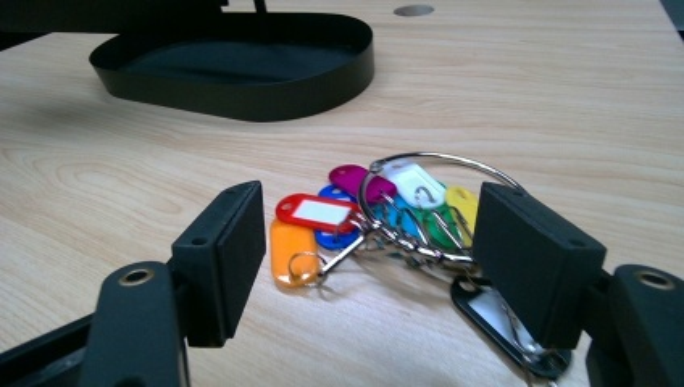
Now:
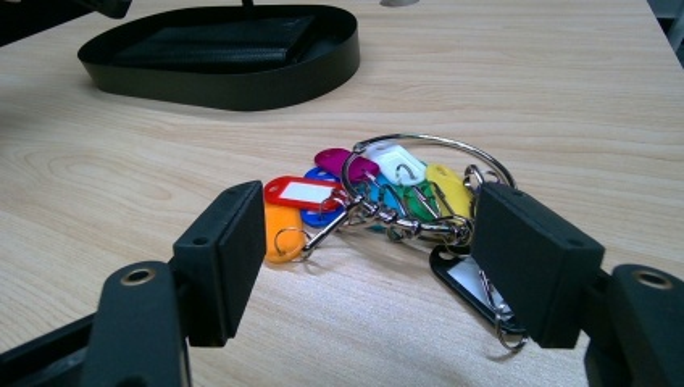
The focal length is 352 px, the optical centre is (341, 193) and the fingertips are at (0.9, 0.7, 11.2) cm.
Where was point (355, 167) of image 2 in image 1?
[373, 187]
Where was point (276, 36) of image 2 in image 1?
[290, 44]
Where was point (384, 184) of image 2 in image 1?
[403, 207]
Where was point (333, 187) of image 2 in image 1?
[349, 208]
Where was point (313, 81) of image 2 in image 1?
[327, 92]
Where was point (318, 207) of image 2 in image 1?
[334, 229]
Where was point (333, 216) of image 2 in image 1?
[349, 240]
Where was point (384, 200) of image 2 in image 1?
[402, 224]
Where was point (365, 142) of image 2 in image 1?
[382, 160]
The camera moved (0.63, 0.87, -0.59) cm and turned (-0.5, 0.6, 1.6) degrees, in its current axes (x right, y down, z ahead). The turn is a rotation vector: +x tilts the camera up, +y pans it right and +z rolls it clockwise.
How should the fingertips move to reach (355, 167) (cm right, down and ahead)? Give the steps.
Same point in image 1: (373, 187)
Lens distortion: small
With the camera's turn undone = (373, 187) rotated by (0.5, -0.6, -1.6) degrees = (369, 183)
Shift in y = 183 − 167 = 16 px
Pixels from centre = 183 − 193 = -10 px
Depth = (focal length × move down − pixels from centre × move ahead) ÷ shift = (352 × 0.87 − (-10) × (-0.59)) ÷ 16 = (306.24 − 5.9) ÷ 16 = 300.34 ÷ 16 = 18.8 cm
Right of the camera = (x − centre x) × depth ÷ focal length = (355 − 341) × 18.8 ÷ 352 = 0.7 cm
Down from the camera = (y − centre y) × depth ÷ focal length = (167 − 193) × 18.8 ÷ 352 = -1.4 cm
Offset = (right, down, depth) − fingertips = (0.7, -1.4, 18.8) − (0.9, 0.7, 11.2) = (-0.2, -2.1, 7.6) cm
Between the fingers? no
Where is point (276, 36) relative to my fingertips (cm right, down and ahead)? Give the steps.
Same point in image 1: (290, 44)
Lens distortion: small
With the camera's turn undone = (290, 44) rotated by (0.5, -0.6, -1.6) degrees = (282, 42)
Shift in x = 282 − 276 = 6 px, too small to triangulate
Depth by eye ≈ 32.3 cm
Right of the camera = (x − centre x) × depth ÷ focal length = (276 − 341) × 32.3 ÷ 352 = -6.0 cm
Down from the camera = (y − centre y) × depth ÷ focal length = (36 − 193) × 32.3 ÷ 352 = -14.4 cm
Offset = (right, down, depth) − fingertips = (-6.0, -14.4, 32.3) − (0.9, 0.7, 11.2) = (-6.9, -15.1, 21.1) cm
Between the fingers? no
